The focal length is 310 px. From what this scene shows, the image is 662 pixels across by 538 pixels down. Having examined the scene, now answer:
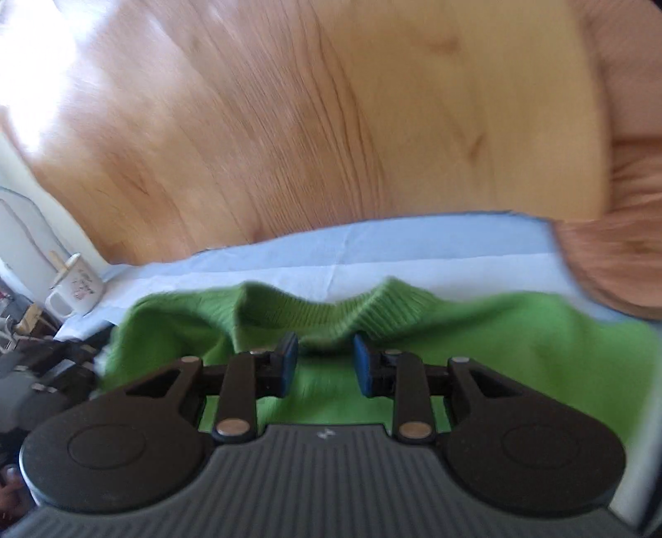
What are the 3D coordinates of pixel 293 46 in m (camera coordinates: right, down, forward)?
(-0.026, -0.148, 0.160)

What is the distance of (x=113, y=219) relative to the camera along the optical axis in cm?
37.2

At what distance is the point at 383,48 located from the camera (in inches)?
5.74

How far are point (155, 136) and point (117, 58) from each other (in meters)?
0.096

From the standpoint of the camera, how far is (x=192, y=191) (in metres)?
0.283

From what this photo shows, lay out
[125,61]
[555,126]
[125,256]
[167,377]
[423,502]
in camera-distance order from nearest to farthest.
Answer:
[423,502], [167,377], [555,126], [125,61], [125,256]

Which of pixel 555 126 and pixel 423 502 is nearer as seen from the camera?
pixel 423 502

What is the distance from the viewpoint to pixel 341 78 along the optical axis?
168 millimetres

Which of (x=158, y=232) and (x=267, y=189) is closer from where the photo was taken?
(x=267, y=189)

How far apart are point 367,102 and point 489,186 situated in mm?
98

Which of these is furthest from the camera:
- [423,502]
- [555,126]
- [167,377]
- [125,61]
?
[125,61]

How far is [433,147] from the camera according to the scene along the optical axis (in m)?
0.181

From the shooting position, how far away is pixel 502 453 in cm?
4.5

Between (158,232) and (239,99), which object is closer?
(239,99)

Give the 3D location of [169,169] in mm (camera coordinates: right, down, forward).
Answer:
(-169, -107, 271)

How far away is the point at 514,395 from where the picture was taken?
0.065 meters

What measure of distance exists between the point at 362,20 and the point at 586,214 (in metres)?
0.191

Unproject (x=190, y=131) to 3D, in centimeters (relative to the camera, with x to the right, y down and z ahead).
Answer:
(-12.7, -12.6, 23.0)

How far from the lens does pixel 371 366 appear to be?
0.307 feet

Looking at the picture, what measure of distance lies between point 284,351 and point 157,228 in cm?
33.8

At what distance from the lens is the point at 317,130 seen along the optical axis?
0.660 feet

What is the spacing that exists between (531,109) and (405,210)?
0.118m

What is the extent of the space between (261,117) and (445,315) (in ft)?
0.610
